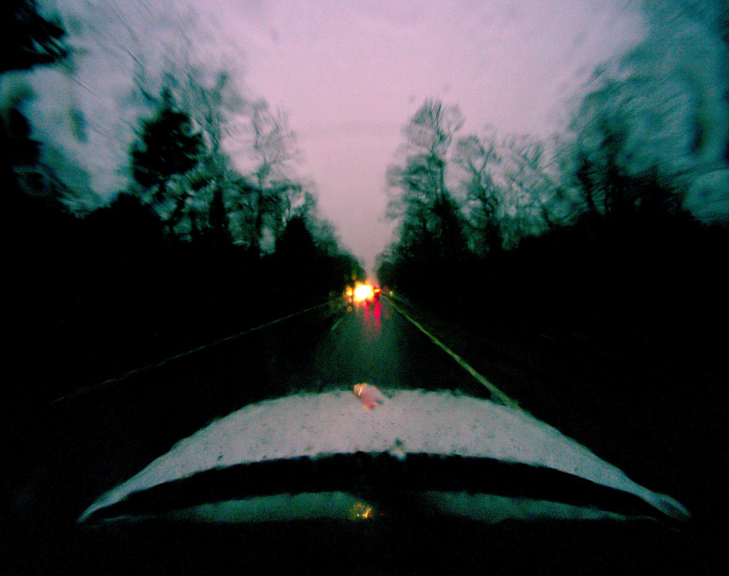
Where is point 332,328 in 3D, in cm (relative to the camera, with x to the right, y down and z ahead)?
(-141, 157, 1027)

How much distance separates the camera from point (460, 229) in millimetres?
26552

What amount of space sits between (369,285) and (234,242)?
45.2 ft

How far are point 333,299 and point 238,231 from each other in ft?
48.8

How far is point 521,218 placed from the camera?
16.8 meters

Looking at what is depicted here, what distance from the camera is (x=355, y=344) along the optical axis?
7564 millimetres

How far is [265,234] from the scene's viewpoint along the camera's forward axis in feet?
97.3

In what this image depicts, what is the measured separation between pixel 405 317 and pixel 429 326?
378cm

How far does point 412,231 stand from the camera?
44464 mm

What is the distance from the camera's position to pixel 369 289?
30.1 meters

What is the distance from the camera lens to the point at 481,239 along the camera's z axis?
82.2 ft

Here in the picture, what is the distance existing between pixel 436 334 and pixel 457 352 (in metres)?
2.47

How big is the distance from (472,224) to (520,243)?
914 centimetres

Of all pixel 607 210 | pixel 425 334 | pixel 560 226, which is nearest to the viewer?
pixel 425 334

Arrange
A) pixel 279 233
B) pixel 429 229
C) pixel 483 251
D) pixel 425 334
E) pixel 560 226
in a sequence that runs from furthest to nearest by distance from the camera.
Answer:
pixel 429 229 > pixel 279 233 > pixel 483 251 > pixel 560 226 > pixel 425 334

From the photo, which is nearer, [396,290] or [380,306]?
[380,306]

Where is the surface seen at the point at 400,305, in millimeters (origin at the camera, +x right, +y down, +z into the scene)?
(2537, 1596, 22797)

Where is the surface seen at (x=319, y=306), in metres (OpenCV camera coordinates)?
(-4.59, 1.76, 24.80)

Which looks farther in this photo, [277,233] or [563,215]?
[277,233]

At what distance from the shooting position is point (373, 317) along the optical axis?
29963 millimetres

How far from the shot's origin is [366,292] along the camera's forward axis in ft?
98.8

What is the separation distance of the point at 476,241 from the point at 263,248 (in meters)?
21.4

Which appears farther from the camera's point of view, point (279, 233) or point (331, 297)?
point (331, 297)
